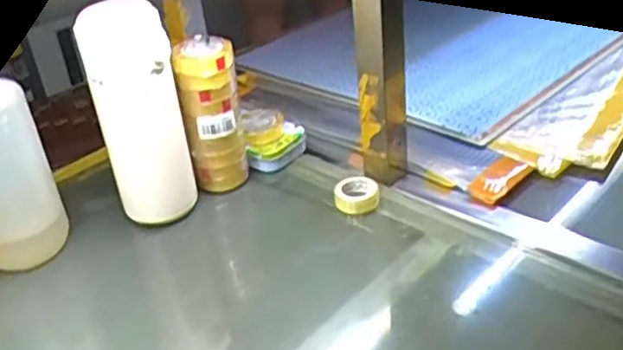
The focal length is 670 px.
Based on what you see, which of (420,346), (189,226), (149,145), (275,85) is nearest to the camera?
(420,346)

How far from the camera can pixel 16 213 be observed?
0.509 m

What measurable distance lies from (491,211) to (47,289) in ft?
1.197

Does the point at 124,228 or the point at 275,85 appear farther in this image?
the point at 275,85

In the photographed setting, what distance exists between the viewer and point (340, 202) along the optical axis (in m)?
0.544

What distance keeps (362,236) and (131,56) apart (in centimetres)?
22.0

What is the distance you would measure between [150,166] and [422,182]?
0.226m

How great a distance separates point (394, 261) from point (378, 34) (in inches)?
6.85

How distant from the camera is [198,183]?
57.4 centimetres

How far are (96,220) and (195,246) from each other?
0.086m

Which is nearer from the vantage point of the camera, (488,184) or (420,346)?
(420,346)

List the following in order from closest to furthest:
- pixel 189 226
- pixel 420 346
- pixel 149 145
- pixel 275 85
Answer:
1. pixel 420 346
2. pixel 149 145
3. pixel 189 226
4. pixel 275 85

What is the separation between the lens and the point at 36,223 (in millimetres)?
516

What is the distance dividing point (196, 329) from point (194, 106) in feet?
0.717

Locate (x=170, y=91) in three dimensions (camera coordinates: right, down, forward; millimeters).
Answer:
(-109, -64, 511)

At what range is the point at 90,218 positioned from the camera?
21.91 inches

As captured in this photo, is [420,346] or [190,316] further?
[190,316]

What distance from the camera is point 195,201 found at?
1.825 ft

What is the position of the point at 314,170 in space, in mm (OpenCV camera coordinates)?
(3, -4, 597)

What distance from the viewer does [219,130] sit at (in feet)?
1.805

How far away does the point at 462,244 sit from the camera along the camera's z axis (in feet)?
1.641

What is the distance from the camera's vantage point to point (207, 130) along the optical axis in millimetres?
549

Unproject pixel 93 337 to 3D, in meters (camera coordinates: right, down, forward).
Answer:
(-0.192, 0.143, 0.586)
